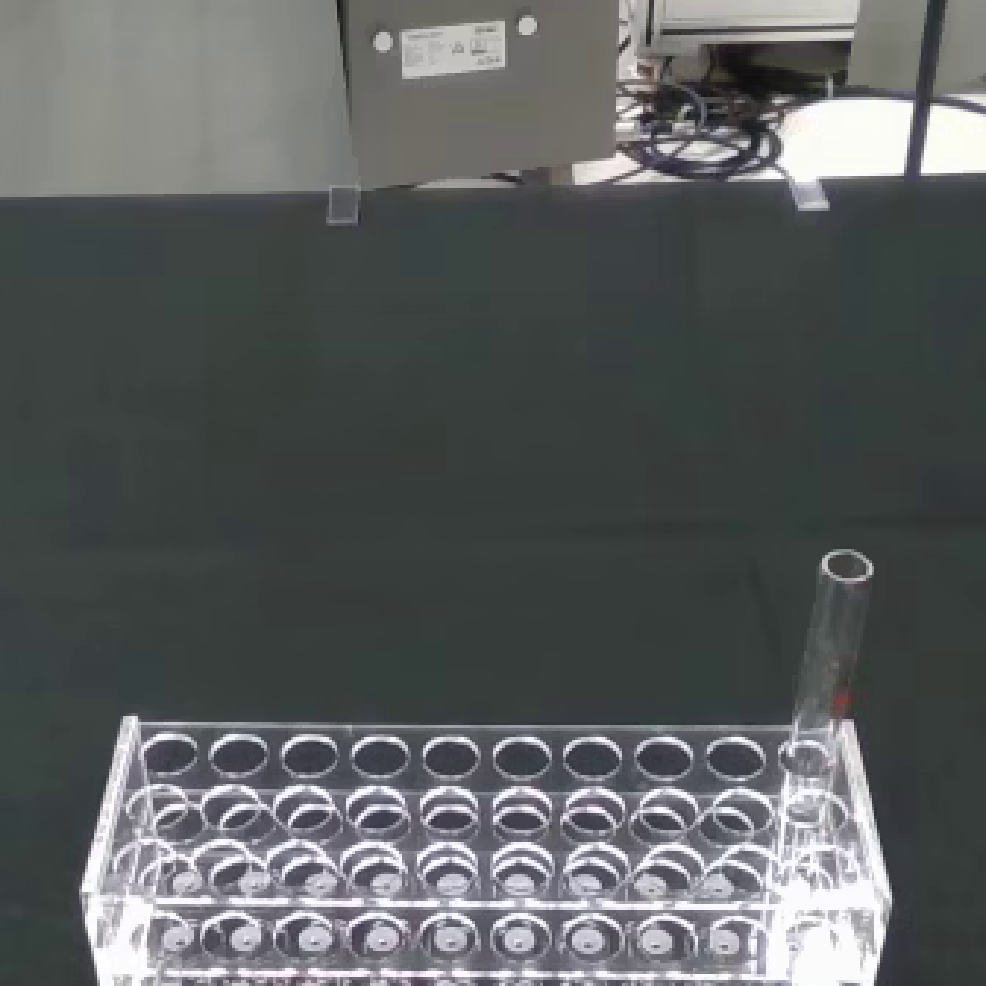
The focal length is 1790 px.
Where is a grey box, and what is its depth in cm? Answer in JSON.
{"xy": [479, 48], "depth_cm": 183.4}
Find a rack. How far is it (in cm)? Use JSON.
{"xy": [491, 884], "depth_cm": 59.2}
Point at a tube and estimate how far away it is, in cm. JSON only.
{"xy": [840, 667], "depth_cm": 56.1}
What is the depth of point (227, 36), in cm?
170.2
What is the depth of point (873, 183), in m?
1.056
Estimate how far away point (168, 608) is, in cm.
76.5
